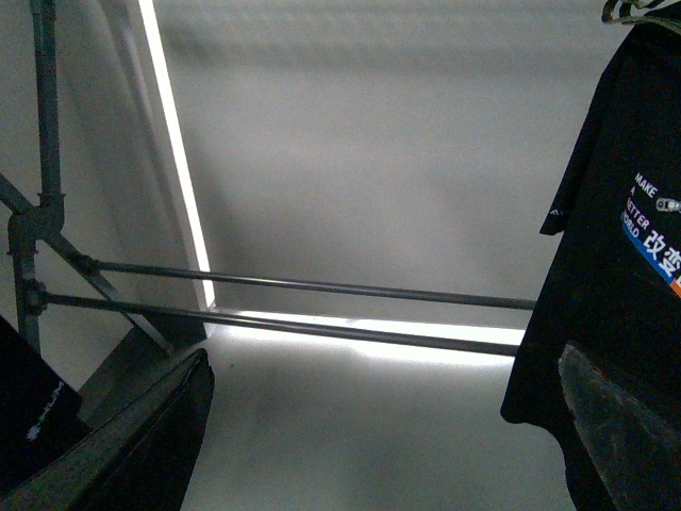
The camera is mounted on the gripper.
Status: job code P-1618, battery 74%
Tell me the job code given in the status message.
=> The job code is P-1618.
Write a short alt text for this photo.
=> Dark fabric hangs near metal pipe rails in front of a pale, backlit panel.
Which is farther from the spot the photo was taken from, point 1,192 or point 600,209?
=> point 1,192
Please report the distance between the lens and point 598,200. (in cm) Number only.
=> 62.4
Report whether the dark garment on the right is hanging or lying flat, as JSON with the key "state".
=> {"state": "hanging"}
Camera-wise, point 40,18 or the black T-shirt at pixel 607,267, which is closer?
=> black T-shirt at pixel 607,267
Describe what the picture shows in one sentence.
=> A black garment with printed lettering hangs on the right, more dark fabric is at the lower left, and two horizontal metal bars cross in front of a pale wall lit by bright strips, with dark gripper fingers at the bottom edges.
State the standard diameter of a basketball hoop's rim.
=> A standard basketball rim is 18 inches, or about 46 cm, in diameter.
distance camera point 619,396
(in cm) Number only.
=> 7.9
